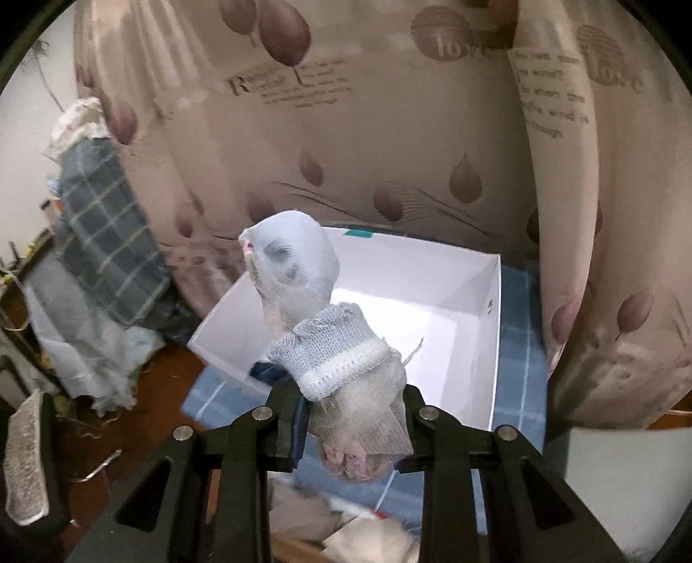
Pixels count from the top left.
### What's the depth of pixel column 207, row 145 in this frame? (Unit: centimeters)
45.6 centimeters

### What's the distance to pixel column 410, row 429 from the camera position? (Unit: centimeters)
7.7 centimeters

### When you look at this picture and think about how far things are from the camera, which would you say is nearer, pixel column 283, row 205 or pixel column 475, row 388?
Pixel column 475, row 388

